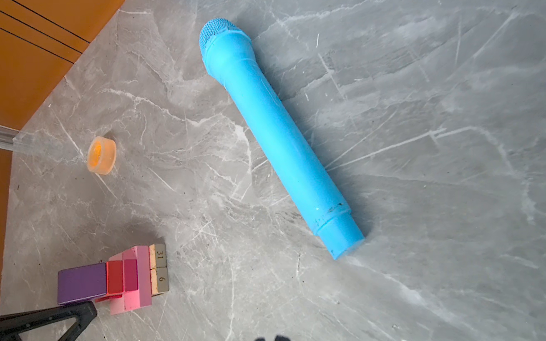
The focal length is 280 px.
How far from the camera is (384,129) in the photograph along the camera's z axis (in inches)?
8.07

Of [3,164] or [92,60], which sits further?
[3,164]

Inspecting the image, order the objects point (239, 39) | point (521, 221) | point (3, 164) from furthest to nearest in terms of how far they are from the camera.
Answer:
point (3, 164), point (239, 39), point (521, 221)

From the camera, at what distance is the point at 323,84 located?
0.241 m

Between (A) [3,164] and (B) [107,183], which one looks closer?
(B) [107,183]

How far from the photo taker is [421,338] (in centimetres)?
16.6

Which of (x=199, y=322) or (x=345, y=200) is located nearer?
(x=345, y=200)

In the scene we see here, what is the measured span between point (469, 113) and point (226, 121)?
8.26 inches

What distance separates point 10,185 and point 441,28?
0.919 m

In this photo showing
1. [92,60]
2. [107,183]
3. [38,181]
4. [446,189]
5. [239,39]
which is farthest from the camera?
[38,181]

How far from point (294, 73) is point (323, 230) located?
142mm

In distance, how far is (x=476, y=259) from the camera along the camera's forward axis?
0.160m

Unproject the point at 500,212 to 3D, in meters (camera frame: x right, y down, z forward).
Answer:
(0.129, 0.023, 0.159)

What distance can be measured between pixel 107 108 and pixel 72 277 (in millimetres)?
286

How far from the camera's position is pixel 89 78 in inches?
20.68

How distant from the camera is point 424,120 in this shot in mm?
191

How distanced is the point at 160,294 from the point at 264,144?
0.208 m

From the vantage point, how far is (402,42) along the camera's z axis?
0.211 m

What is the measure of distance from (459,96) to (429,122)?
22 mm

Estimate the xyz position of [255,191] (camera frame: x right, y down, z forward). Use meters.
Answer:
(-0.016, 0.019, 0.260)

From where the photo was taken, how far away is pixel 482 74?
17.8 cm

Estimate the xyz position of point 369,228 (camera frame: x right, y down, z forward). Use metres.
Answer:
(0.068, 0.039, 0.196)

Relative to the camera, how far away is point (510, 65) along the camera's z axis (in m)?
0.172
